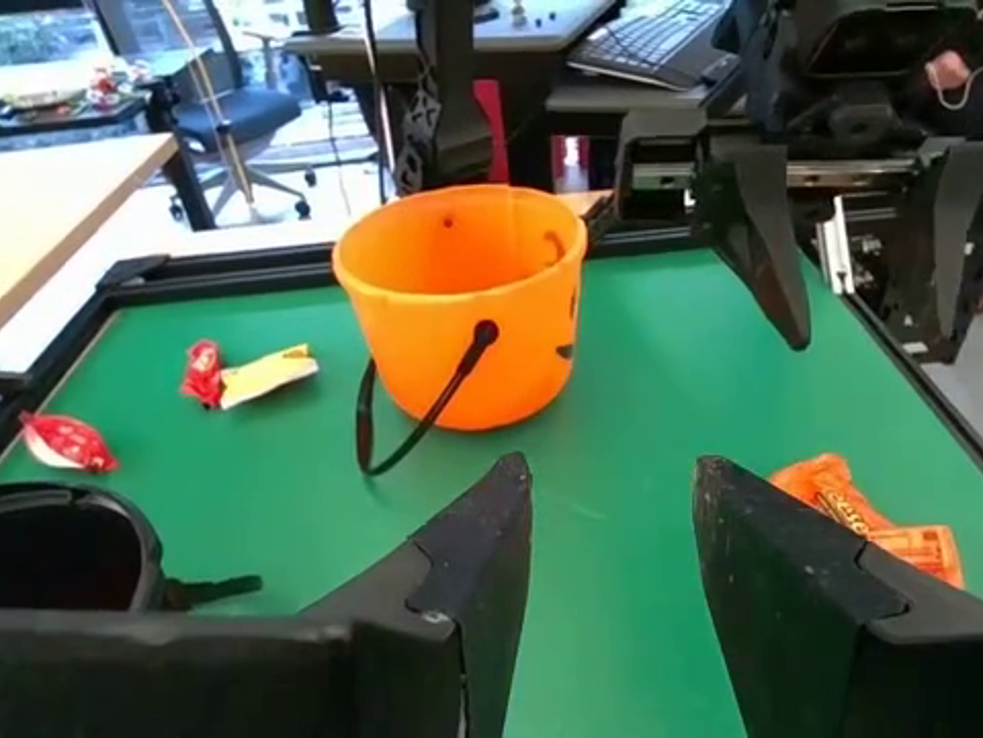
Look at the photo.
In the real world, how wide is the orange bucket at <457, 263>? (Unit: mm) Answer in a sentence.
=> The orange bucket at <457, 263> is roughly 148mm across.
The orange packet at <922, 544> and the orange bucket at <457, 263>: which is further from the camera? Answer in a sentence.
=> Comparing the orange bucket at <457, 263> and the orange packet at <922, 544>, the more distant object is the orange bucket.
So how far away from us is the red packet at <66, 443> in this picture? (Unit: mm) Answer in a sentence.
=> The estimated depth of the red packet at <66, 443> from the camera is 501mm.
